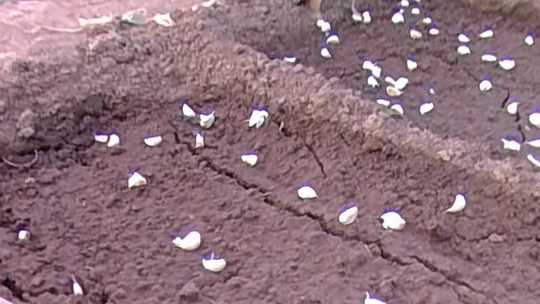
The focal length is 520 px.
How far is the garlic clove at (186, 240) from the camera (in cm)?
77.6
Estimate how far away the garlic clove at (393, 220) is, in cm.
81.9
